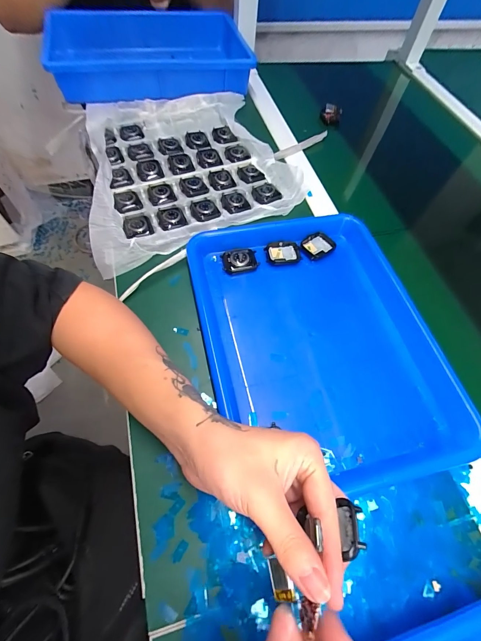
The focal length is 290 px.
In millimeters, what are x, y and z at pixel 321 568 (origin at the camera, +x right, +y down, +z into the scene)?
(44, 135, 151)

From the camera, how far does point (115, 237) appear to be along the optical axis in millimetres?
388

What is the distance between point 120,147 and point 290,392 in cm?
48.4

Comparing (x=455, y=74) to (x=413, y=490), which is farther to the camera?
(x=455, y=74)

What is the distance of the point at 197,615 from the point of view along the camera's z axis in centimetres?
22.3

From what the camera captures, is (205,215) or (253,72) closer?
(205,215)

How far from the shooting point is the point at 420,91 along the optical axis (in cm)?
79.4

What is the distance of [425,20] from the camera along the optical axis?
2.194 feet

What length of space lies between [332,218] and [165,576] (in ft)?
1.456

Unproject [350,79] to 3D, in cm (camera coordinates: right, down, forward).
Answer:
(30.5, -66.3, 83.1)

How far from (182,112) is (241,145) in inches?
5.37

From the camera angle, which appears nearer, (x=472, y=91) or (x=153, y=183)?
(x=153, y=183)

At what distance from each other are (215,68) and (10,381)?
60.8cm

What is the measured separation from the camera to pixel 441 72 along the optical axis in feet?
2.572

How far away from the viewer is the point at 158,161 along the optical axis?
48.7 cm

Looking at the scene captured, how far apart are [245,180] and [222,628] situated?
0.535 metres

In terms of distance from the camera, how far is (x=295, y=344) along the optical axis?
340 millimetres

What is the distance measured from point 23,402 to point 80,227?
1311mm

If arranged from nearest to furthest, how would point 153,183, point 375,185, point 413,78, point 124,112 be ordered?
point 153,183 < point 124,112 < point 413,78 < point 375,185

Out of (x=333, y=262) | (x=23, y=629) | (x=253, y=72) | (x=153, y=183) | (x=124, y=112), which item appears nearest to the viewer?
(x=23, y=629)

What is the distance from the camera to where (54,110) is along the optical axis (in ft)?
3.829

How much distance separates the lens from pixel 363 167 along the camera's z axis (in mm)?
964

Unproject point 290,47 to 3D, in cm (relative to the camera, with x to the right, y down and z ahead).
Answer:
(21.0, -113.3, 126.4)
